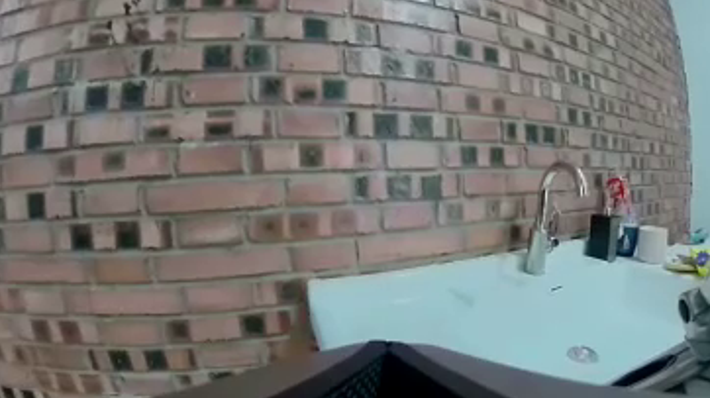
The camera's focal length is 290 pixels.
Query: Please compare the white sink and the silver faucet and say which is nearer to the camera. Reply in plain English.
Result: Between the white sink and the silver faucet, the lens is nearest to the white sink.
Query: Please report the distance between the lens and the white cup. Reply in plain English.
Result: In camera coordinates, the white cup has a depth of 65.6 centimeters.
